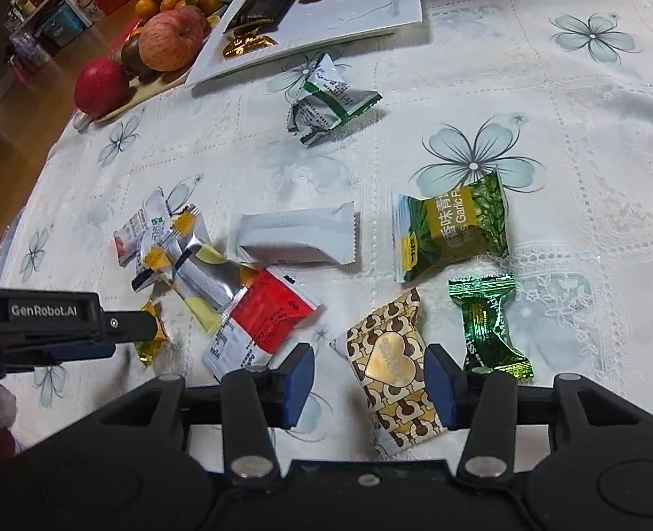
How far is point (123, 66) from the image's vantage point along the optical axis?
1.434ft

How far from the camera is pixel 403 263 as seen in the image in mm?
211

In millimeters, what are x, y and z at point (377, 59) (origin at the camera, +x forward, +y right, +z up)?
(304, 40, 175)

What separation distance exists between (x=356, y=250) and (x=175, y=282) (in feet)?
0.388

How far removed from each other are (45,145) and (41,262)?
1710 mm

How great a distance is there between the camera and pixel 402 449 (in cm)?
17.7

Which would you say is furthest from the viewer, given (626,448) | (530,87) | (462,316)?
(530,87)

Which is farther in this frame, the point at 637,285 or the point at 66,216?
the point at 66,216

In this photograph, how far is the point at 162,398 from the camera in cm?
8.0

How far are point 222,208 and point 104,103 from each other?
0.311 m

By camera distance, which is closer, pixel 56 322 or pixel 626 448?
pixel 626 448

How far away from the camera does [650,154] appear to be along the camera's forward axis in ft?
0.594

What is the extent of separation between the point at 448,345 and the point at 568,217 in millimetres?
99

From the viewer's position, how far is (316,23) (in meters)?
0.360

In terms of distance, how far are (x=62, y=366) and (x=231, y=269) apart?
0.702 ft

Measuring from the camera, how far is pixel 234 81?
1.209 ft

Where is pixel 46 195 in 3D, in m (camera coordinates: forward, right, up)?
(0.460, -0.403, 0.094)

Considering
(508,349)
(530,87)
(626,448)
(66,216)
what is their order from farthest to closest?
(66,216) > (530,87) > (508,349) > (626,448)

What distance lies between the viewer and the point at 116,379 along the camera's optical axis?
0.269 metres

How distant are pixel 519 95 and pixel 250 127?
8.51 inches

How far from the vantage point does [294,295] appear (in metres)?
0.227

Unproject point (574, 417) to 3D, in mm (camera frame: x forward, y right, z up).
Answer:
(64, 48, -31)

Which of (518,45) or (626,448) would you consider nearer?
(626,448)
